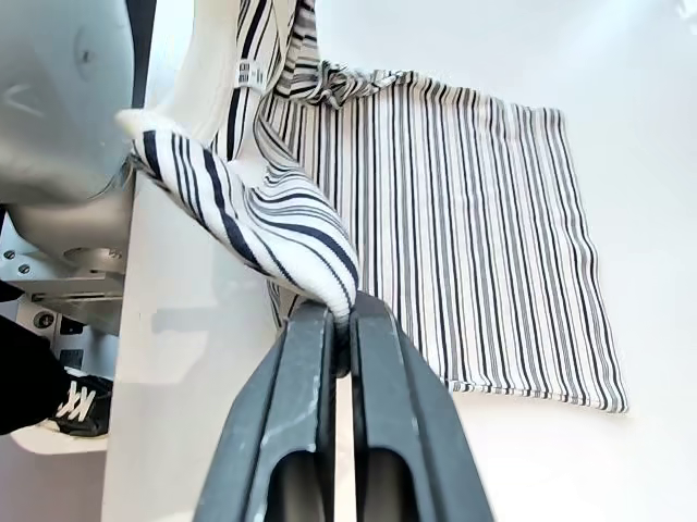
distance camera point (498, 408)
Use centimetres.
Approximately 25.5 cm.
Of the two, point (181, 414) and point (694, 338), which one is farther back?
Point (694, 338).
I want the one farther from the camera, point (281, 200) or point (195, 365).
Point (195, 365).
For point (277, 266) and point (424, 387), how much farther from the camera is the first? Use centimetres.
Approximately 2.7 cm.
